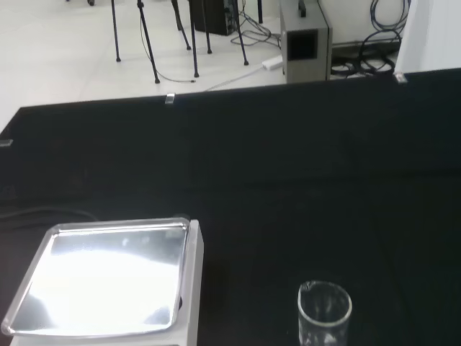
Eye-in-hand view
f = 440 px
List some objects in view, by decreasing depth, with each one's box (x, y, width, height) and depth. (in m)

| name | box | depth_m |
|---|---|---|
| black computer case | [192, 0, 43, 35] | 2.864 |
| white power strip | [262, 55, 21, 16] | 2.476 |
| coiled black cable | [331, 0, 80, 78] | 2.363 |
| gray metal box | [280, 0, 53, 83] | 1.999 |
| silver weighing scale | [1, 218, 203, 128] | 0.488 |
| clear glass beaker | [297, 281, 55, 65] | 0.470 |

